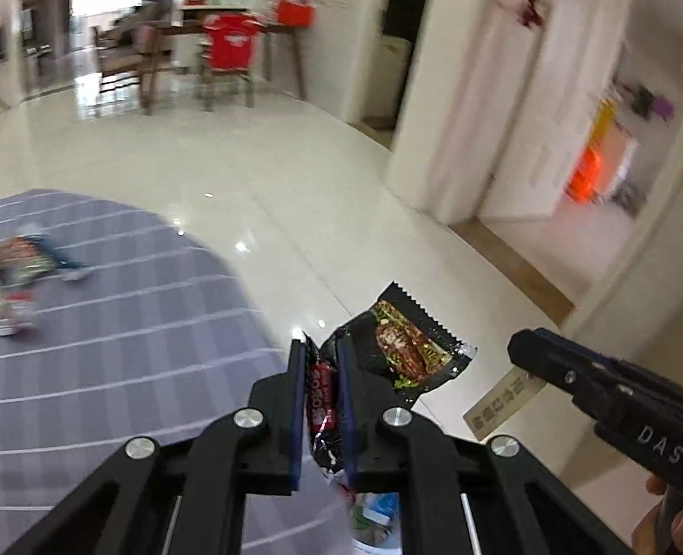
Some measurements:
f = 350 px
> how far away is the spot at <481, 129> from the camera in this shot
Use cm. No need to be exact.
139 cm
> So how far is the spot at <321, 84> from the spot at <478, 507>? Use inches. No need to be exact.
120 in
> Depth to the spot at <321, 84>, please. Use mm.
2617 mm
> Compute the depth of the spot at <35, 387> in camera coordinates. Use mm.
155 mm
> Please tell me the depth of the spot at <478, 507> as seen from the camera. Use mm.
64 mm
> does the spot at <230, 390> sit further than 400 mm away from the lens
no
